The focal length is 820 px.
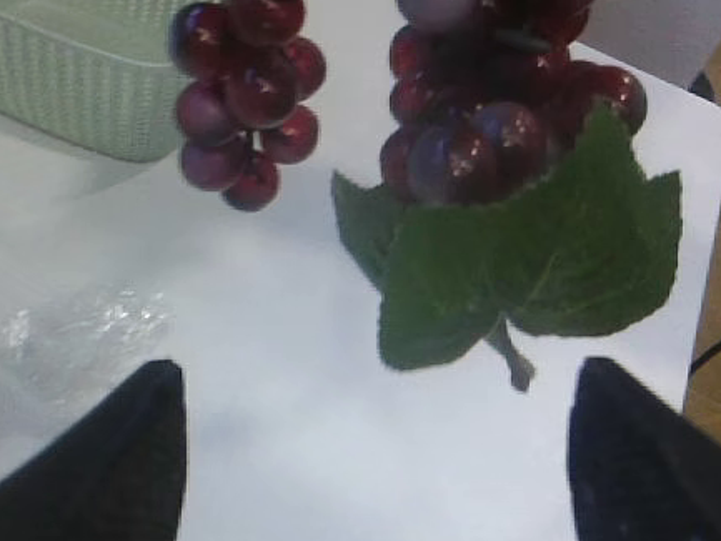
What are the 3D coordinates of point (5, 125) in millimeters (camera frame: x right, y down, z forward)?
(-231, -94, 531)

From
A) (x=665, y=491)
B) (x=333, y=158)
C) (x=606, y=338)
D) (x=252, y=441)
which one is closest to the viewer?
(x=665, y=491)

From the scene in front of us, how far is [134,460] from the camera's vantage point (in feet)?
0.320

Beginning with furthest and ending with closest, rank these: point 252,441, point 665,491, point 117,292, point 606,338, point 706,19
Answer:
1. point 706,19
2. point 606,338
3. point 117,292
4. point 252,441
5. point 665,491

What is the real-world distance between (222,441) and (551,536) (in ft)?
0.580

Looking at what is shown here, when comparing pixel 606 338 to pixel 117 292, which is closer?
pixel 117 292

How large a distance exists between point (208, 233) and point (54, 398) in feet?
0.458

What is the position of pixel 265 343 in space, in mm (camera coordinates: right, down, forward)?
(-54, 41, 471)

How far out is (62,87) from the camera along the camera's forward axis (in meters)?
0.483

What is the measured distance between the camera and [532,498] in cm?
45.0

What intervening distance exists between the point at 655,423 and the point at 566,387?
1.371ft

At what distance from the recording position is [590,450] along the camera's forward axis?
0.367 feet

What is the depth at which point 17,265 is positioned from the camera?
18.27 inches

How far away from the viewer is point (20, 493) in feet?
0.276

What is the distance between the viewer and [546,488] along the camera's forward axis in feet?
1.495

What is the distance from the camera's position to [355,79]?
2.143ft

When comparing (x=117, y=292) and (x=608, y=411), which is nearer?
(x=608, y=411)

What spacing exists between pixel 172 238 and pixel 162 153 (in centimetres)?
7.2

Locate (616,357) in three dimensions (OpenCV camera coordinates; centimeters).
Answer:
(16.3, 5.4, 52.9)

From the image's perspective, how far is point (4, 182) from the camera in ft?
1.641

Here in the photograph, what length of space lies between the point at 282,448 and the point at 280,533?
43 millimetres

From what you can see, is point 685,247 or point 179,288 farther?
point 685,247

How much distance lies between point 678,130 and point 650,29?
1.456ft
